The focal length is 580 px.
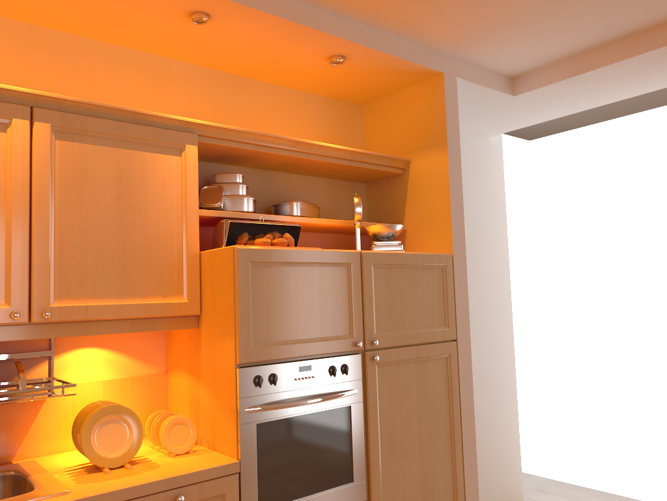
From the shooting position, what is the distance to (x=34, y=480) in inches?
71.2

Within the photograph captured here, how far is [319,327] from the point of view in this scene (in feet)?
7.42

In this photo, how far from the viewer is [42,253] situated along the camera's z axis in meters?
1.89

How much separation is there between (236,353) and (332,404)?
474mm

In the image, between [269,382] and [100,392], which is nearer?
[269,382]

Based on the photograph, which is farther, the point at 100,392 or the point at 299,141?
the point at 299,141

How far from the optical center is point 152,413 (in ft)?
7.31

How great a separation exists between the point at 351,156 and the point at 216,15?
91 cm

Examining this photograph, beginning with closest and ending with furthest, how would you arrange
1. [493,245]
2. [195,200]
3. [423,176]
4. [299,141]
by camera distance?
[195,200] < [299,141] < [423,176] < [493,245]

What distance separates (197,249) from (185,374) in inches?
20.2

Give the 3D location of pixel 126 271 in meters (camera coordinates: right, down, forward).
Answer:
(-0.74, 0.07, 2.07)

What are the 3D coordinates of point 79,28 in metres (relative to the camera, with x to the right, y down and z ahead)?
(-1.00, -0.88, 2.29)

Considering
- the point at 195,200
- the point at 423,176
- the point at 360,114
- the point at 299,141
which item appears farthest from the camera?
the point at 360,114

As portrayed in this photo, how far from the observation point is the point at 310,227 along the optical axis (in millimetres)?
2799

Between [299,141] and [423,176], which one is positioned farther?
[423,176]

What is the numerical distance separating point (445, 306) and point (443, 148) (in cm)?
78

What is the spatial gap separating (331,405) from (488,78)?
1946mm

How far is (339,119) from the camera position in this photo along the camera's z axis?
321 cm

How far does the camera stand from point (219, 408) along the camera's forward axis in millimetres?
2105

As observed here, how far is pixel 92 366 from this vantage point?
2276mm

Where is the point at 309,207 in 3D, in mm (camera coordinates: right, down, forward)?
(-114, -204, 2758)

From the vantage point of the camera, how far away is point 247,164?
2.75 metres

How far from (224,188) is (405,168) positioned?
40.5 inches
